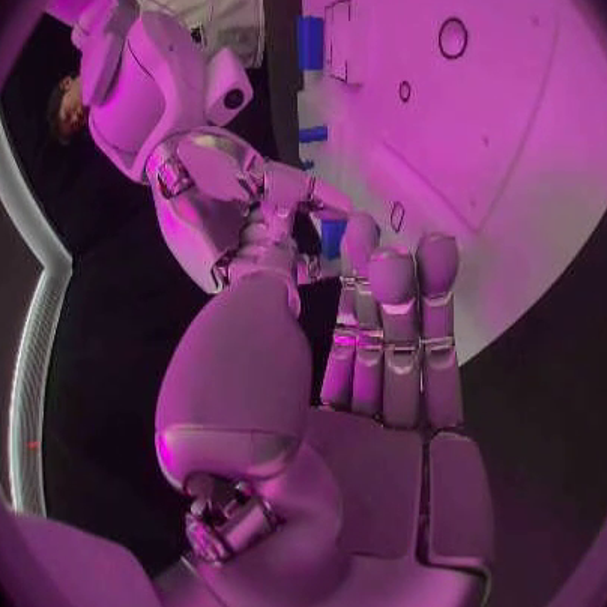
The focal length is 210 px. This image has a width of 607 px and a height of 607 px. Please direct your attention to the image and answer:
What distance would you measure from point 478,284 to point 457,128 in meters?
0.078

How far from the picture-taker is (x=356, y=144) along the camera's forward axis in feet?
0.590

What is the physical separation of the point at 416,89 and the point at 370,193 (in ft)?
0.324

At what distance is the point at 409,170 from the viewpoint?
0.125 metres

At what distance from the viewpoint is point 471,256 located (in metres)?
0.099

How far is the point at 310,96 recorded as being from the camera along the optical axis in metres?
0.237

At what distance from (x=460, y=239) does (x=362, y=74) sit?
147 millimetres

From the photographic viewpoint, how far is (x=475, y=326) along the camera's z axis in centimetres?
10.9

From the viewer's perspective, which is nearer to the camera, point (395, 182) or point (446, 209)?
point (446, 209)

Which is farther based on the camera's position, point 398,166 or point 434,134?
point 398,166

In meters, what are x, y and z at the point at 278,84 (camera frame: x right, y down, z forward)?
(-0.063, -0.393, 0.350)

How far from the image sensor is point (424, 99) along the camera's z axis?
87 millimetres

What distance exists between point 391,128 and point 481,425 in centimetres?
21.2

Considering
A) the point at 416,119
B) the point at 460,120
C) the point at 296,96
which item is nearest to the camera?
the point at 460,120

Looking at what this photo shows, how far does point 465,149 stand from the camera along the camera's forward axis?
0.249 feet

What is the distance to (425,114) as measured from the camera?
3.57 inches

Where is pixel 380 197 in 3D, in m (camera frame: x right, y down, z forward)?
(0.072, -0.080, 0.170)

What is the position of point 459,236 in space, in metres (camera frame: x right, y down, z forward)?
(0.099, -0.034, 0.103)

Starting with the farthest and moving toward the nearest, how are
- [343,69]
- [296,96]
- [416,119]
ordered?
[296,96], [343,69], [416,119]

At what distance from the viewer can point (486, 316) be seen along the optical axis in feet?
0.323

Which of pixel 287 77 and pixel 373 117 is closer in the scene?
pixel 373 117

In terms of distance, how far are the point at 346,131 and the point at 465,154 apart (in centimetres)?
14.7

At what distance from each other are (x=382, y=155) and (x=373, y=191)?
3.3 cm
